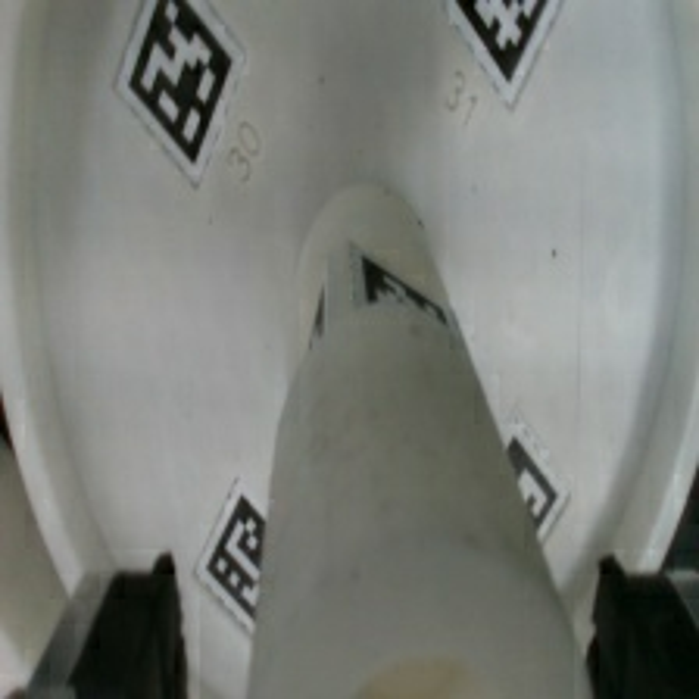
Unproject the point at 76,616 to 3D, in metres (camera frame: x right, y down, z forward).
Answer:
(-0.039, 0.022, 0.070)

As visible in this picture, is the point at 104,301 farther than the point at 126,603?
Yes

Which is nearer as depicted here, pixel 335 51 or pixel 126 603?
pixel 126 603

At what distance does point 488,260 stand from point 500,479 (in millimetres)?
86

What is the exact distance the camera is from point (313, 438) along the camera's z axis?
68 millimetres

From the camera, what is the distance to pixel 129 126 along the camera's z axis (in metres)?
0.13

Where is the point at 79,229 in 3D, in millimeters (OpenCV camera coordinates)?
(-77, -18, 138)

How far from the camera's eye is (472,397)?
0.07 meters

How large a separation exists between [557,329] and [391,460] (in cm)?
10.5

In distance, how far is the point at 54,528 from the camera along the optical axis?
144 millimetres

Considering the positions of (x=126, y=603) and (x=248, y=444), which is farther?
(x=248, y=444)

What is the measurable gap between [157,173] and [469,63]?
86 millimetres

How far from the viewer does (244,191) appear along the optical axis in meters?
0.14

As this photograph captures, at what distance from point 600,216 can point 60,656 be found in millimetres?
138

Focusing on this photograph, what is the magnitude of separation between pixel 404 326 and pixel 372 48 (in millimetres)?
66

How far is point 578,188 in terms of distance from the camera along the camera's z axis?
138mm

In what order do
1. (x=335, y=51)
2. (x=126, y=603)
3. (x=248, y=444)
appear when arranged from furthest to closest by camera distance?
(x=248, y=444) > (x=335, y=51) > (x=126, y=603)

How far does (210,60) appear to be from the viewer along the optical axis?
12.9cm

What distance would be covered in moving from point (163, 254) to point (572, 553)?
0.452ft

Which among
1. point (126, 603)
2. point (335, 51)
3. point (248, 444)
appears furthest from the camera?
point (248, 444)

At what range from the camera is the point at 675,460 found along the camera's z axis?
144mm

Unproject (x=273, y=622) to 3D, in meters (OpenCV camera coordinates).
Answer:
(-0.009, 0.017, 0.054)

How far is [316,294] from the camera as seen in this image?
11.2cm
